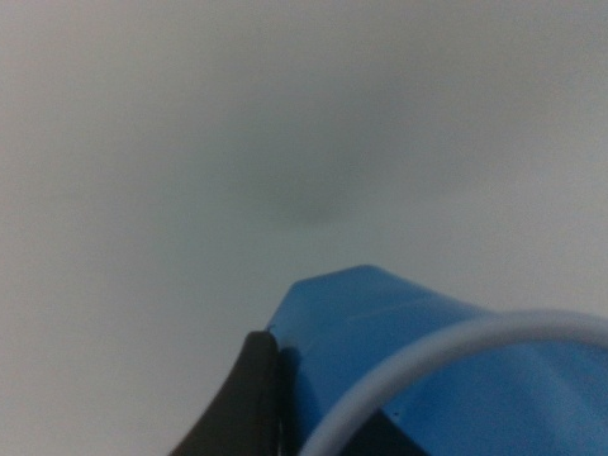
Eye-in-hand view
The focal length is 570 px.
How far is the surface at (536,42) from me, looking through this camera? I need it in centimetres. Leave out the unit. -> 21.1
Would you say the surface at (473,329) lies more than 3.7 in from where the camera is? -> yes
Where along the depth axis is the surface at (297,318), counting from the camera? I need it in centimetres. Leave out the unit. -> 20.1
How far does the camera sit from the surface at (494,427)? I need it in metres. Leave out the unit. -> 0.183
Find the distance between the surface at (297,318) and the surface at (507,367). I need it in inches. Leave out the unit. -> 2.8
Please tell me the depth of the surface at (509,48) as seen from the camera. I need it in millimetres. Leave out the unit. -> 210
